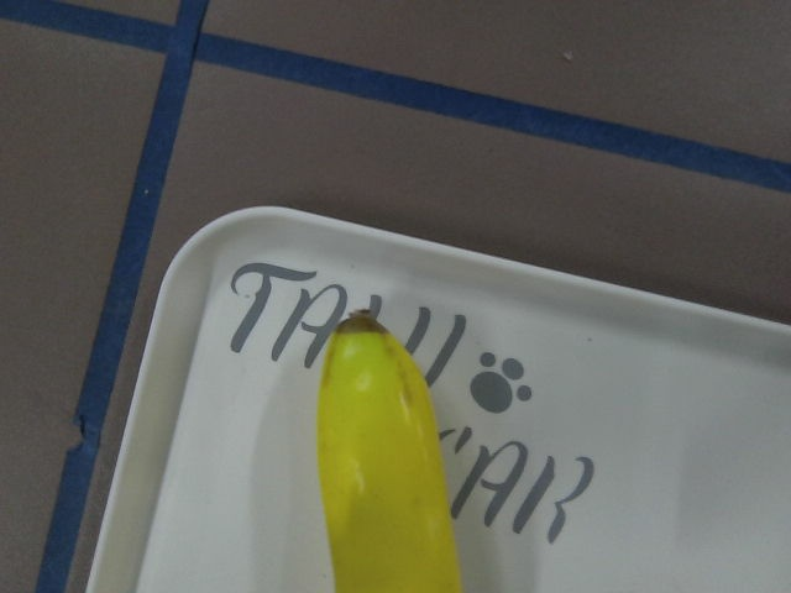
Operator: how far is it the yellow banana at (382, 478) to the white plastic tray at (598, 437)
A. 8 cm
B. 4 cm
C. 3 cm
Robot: A
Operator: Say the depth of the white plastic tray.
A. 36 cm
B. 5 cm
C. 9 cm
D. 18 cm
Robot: D
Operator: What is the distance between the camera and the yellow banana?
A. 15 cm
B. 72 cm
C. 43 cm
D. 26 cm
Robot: A
